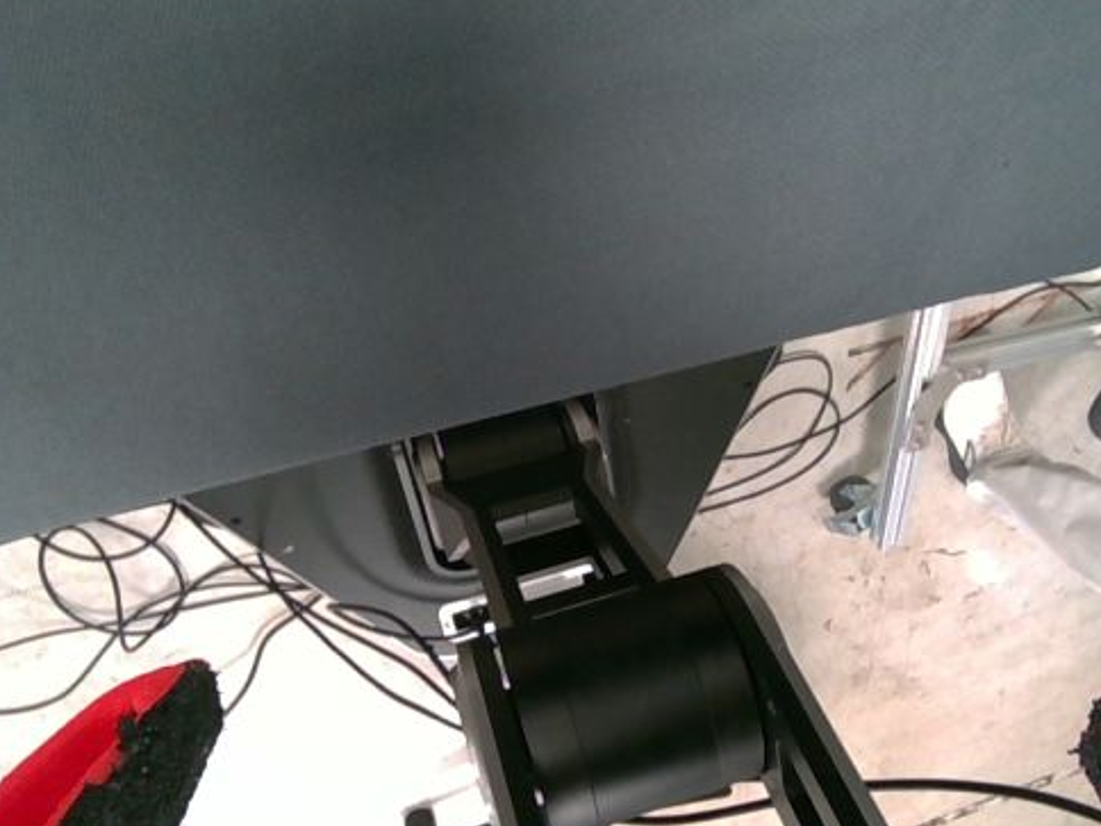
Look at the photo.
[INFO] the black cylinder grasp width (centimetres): 11.8
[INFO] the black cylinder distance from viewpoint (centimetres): 45.2
